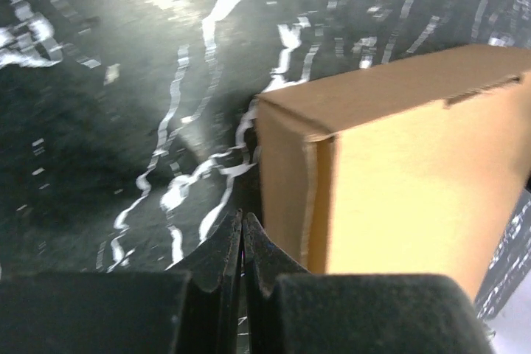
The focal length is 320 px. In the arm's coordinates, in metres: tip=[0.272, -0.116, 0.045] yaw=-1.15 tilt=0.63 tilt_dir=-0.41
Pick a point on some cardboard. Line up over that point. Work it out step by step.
Cardboard: at (403, 140)
Spot straight below the gripper: (214, 189)
Offset right in the image ≈ 0.062 m
Offset up in the image ≈ 0.038 m
Image right, in the arm's axes = (cos(yaw), sin(yaw)) = (cos(-1.15), sin(-1.15)) = (0.408, -0.913)
Image up, in the arm's axes = (-sin(yaw), cos(yaw)) = (0.913, 0.408)
Move = offset right × image right + offset up × image up = 0.062 × (0.408, -0.913) + 0.038 × (0.913, 0.408) = (0.060, -0.041) m
Goal = tip + move = (0.272, -0.116) + (0.060, -0.041) = (0.332, -0.157) m
Length of the move = √(0.060² + (-0.041)²) = 0.073 m
Lined up before the move (within 0.02 m)? 0.073 ≥ 0.02, so no
